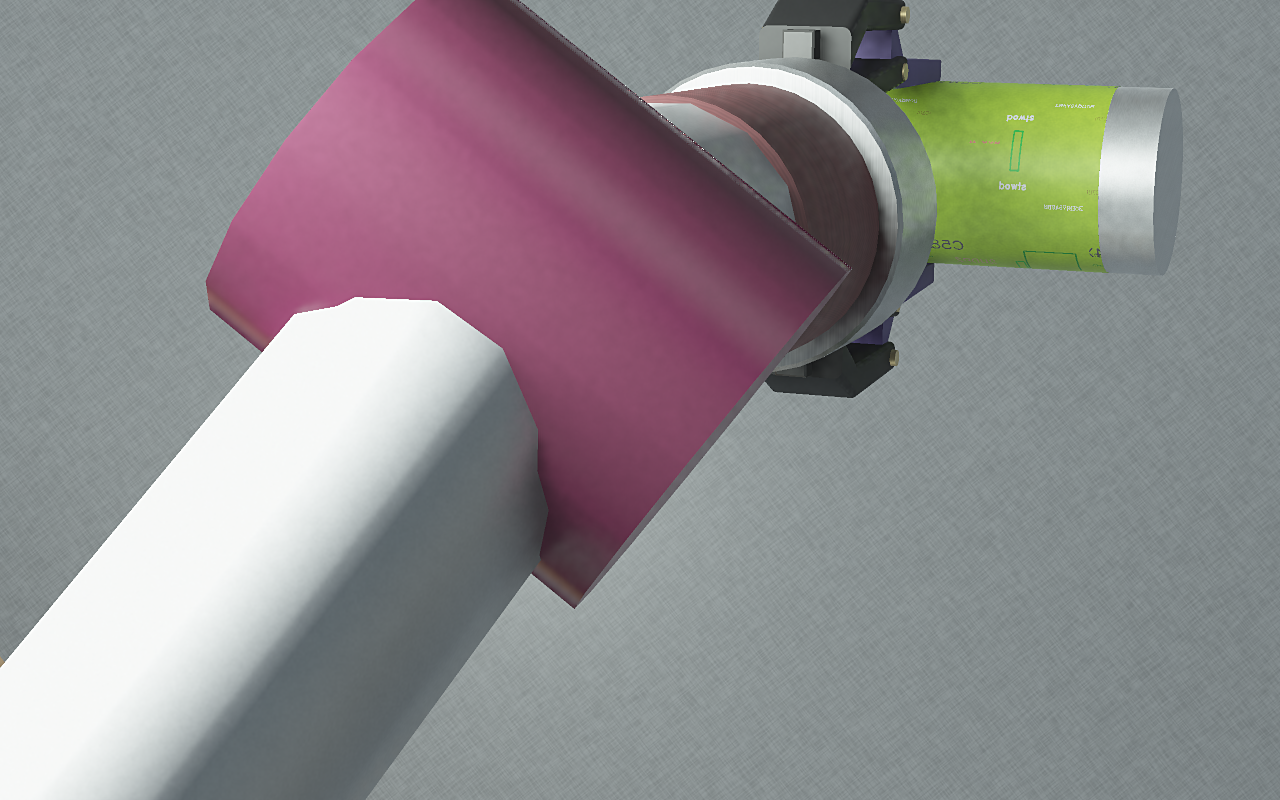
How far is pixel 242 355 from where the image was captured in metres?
1.642

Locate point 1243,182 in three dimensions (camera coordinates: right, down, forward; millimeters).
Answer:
(418, -151, 1651)

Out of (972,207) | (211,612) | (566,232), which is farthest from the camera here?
(972,207)

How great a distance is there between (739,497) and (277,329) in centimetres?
121.9

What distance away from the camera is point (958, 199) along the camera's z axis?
2.187 feet

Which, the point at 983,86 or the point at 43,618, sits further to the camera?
the point at 983,86

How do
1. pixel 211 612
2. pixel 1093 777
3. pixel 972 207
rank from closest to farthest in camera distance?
pixel 211 612
pixel 972 207
pixel 1093 777

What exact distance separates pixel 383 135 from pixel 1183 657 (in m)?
1.305

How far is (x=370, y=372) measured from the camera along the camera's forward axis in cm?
40.0

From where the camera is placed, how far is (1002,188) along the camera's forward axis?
2.169 ft

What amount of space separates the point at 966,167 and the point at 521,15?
26.0 centimetres

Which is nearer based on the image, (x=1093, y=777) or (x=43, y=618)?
(x=43, y=618)

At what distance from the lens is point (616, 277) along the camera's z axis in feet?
1.327

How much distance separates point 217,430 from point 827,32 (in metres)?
0.242

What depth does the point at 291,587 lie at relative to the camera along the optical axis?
15.11 inches

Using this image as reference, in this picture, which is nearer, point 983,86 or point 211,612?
point 211,612

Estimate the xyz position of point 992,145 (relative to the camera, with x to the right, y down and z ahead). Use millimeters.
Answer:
(98, -71, 662)

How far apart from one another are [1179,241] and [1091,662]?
0.974 feet

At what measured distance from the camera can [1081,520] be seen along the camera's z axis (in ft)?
5.353

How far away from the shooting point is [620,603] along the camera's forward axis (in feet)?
5.339

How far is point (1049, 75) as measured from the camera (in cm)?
165.7

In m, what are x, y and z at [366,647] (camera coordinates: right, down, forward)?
(-0.045, 0.040, 0.388)

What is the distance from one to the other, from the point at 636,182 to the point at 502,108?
2.6 centimetres
